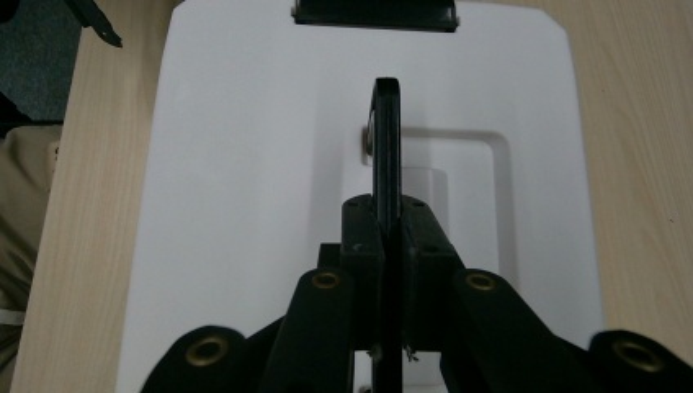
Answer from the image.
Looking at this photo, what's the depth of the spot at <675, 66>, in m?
Roughly 0.343 m
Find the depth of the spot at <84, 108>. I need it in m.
Roughly 0.296 m
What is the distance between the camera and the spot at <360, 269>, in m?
Roughly 0.075 m
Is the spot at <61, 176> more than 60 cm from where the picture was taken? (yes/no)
No
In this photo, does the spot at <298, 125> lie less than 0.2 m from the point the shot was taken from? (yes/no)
Yes
